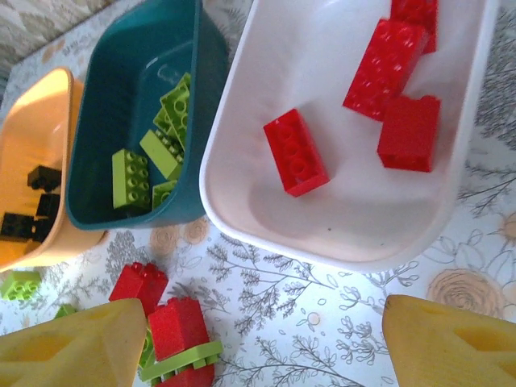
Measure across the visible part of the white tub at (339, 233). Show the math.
Physical span ≈ 16.3 cm
Opposite edges: (224, 92), (467, 145)
Span in the image = √((467 - 224)² + (145 - 92)²) = 249 px
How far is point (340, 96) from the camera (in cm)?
26.1
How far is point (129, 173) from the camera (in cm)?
33.1
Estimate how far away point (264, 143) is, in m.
0.28
